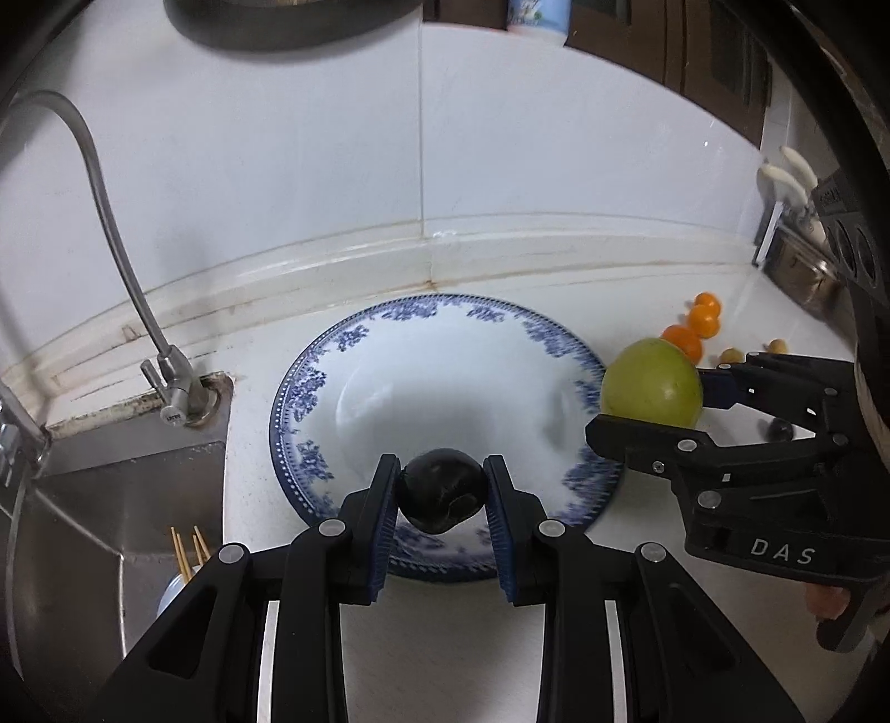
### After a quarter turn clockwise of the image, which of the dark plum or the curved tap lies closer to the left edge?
the dark plum

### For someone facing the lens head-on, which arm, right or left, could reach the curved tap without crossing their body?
right

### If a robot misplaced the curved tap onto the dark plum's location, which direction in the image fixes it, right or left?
left

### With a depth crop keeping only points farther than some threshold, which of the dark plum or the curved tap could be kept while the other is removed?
the curved tap

